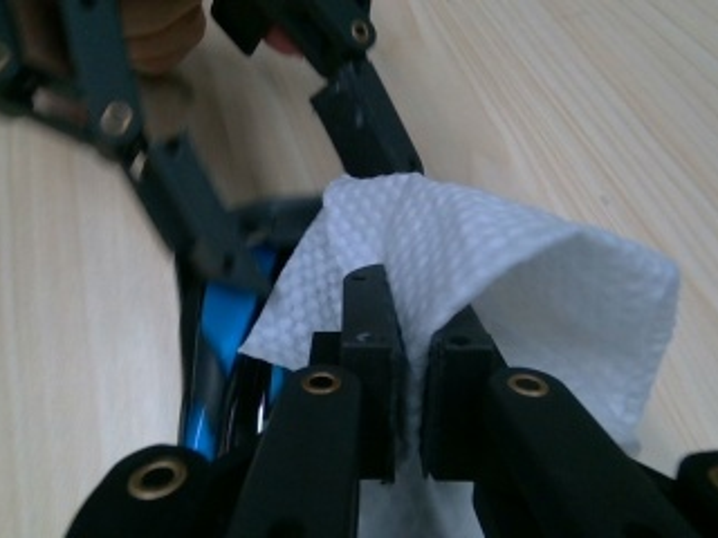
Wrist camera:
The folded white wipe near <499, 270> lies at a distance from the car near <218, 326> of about 0.07 m.
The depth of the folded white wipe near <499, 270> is 0.08 m.
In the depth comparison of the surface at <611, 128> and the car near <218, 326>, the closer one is the car near <218, 326>.
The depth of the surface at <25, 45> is 0.09 m.
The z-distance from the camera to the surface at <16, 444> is 0.13 m.
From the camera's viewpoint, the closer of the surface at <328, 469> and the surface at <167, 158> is the surface at <328, 469>.
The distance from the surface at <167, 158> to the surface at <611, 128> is 0.17 m.
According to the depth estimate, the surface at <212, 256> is 0.11 m from the camera.
